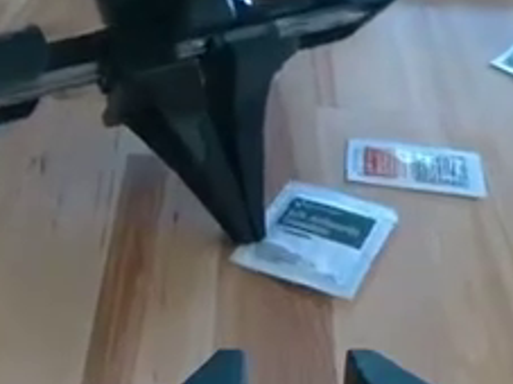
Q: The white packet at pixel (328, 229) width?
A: The width of the white packet at pixel (328, 229) is 0.047 m.
